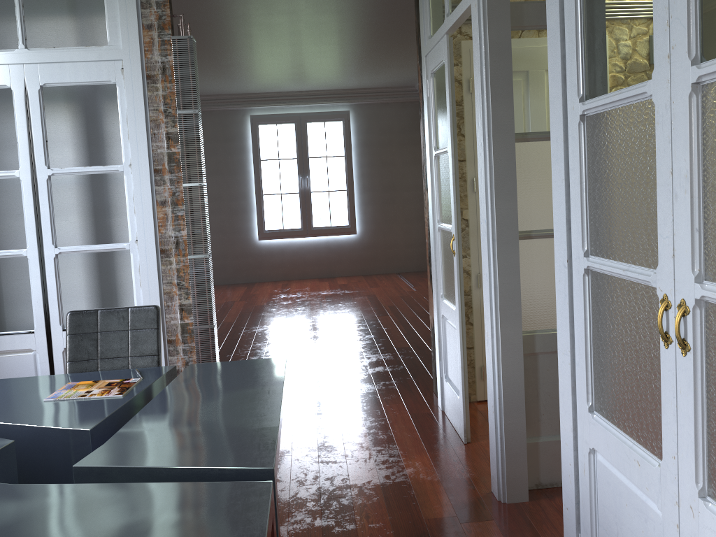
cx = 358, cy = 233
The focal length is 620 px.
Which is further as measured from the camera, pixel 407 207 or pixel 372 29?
pixel 407 207

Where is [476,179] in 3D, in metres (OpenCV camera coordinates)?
(0.74, -0.34, 3.88)

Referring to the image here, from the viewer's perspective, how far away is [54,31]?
3.66 m

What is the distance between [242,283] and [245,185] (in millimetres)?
1577

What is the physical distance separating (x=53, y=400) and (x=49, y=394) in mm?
98

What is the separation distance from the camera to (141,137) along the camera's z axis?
3.39m

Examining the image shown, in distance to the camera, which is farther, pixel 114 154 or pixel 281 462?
pixel 114 154

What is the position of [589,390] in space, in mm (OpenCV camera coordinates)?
(668, 453, 1790)

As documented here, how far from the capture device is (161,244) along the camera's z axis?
3.44 meters

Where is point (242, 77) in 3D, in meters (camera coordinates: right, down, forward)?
(-1.56, -2.11, 8.39)

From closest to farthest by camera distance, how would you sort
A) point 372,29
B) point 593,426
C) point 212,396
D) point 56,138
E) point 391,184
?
point 593,426 < point 212,396 < point 56,138 < point 372,29 < point 391,184

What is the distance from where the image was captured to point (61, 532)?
1426 mm

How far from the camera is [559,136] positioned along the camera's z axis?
184 cm

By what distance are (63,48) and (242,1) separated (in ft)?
6.76

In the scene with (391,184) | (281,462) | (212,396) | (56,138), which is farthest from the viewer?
(391,184)

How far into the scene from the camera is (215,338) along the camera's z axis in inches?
138

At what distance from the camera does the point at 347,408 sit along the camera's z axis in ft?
13.1

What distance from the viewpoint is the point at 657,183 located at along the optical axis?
1365mm

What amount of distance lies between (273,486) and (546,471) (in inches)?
63.3

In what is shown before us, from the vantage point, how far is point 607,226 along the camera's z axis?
5.36 ft

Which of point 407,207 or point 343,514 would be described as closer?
point 343,514

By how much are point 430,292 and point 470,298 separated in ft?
0.98

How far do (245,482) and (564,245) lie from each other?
1128 millimetres
